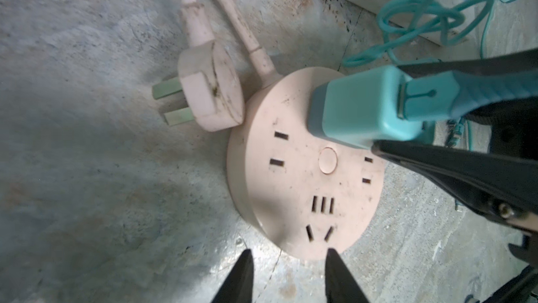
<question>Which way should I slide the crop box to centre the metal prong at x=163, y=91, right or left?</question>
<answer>left</answer>
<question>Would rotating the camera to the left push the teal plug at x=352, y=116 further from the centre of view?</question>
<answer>yes</answer>
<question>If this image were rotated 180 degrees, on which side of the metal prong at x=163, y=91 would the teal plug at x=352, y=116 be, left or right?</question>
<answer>left</answer>
